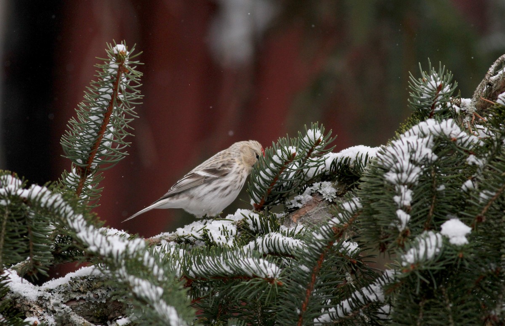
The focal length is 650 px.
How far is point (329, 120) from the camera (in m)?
0.598
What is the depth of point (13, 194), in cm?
23.2
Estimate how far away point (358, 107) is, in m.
0.556
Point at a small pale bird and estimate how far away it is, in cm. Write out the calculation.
Position in the image: (211, 181)
Edge pixels: (123, 221), (262, 149)
Apparent span = √((262 - 123)² + (221 - 149)²) = 157 px
True span ≈ 12.3 cm
Depth = focal length · true span / apparent span = 650 · 12.3 / 157 = 50.9 cm
